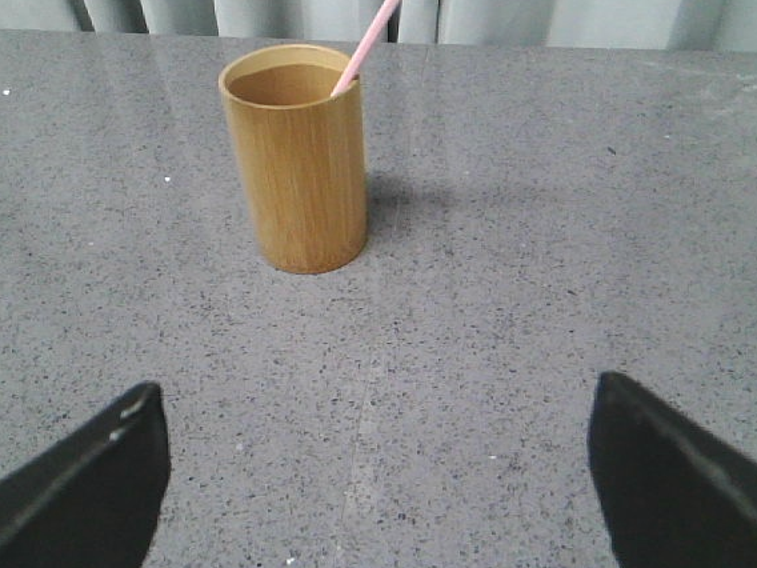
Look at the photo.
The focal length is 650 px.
Relative to the jaws and in their own frame, the thin pale pink chopstick is 0.2 centimetres left, 6.3 centimetres up and 27.4 centimetres forward.
With respect to the fingers, the tan bamboo cylinder is located on the left.
